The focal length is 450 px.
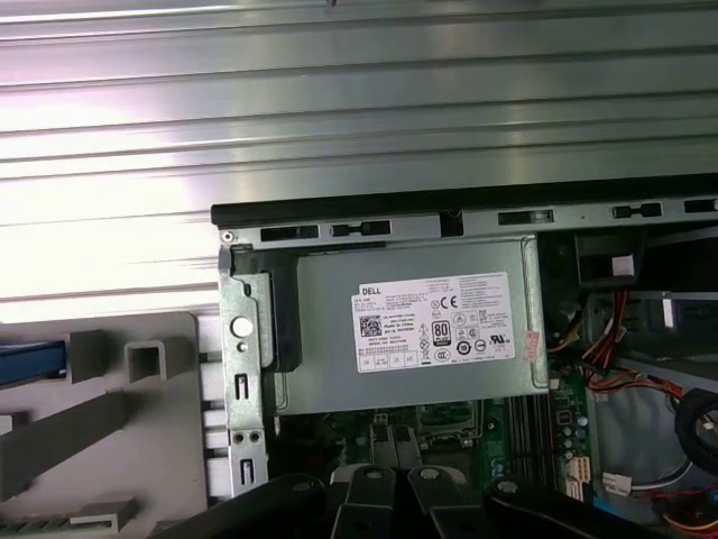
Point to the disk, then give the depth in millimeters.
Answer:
[28,358], 291 millimeters

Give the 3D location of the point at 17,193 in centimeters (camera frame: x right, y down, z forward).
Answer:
(-29.0, -6.9, 37.2)

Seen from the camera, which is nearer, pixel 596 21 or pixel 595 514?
pixel 595 514

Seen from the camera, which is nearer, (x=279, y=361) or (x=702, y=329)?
(x=279, y=361)

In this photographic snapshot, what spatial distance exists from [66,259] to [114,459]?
171 mm

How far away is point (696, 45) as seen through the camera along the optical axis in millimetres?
392

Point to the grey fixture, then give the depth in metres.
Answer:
(122, 392), 0.362 metres

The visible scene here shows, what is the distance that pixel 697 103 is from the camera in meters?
0.39

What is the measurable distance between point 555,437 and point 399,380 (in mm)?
208

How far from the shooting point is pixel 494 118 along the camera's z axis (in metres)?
0.38

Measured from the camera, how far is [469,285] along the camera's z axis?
21.8cm

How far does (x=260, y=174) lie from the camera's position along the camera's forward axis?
0.38 m

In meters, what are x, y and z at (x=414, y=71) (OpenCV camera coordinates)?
(0.048, -0.177, 0.384)

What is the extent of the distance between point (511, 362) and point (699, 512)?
29.4cm

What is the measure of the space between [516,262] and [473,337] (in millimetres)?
43

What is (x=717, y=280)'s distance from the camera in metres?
0.24

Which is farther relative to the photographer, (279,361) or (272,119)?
(272,119)

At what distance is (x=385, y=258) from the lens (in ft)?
0.71

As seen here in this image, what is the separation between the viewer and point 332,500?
0.11 meters
